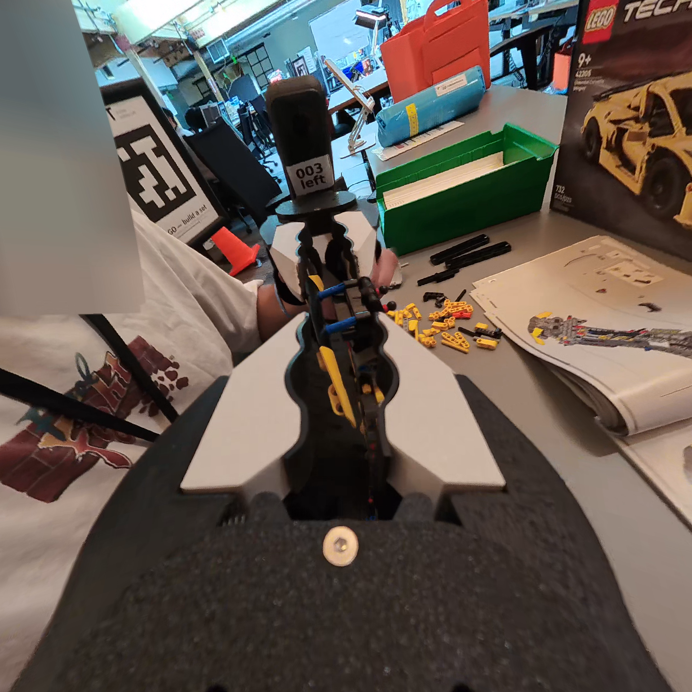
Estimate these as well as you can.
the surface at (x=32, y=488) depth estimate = 7.7 inches.
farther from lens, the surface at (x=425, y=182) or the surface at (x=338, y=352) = The surface at (x=425, y=182).
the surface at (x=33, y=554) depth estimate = 7.4 inches.
